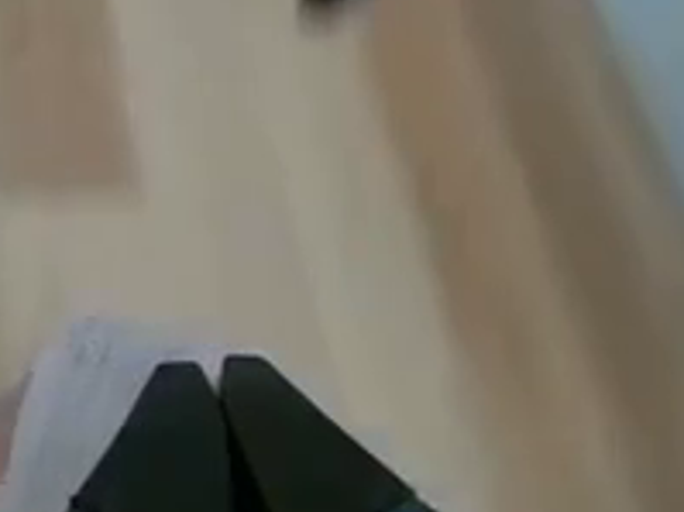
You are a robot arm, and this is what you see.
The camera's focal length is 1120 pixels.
Compare point <32, 29> with point <641, 12>: which one is closer to the camera? Answer in a sentence.
Of point <32, 29> and point <641, 12>, the lower depth value goes to point <32, 29>.
Find the real distance, not the image one, between point <104, 187> and point <524, 46>. In inches, please. Tell me briefly.
distance from point <104, 187> to point <524, 46> is roughly 7.0 in
Measure point <383, 280> to point <641, 12>, straight line. In inches, please. Tell me briefly.
As the crow flies, point <383, 280> to point <641, 12> is 6.2 in.
Along the viewing direction, how far away is point <524, 46> (inches)? Answer in a sentence.
As far as I can tell, point <524, 46> is 16.6 in from the camera.
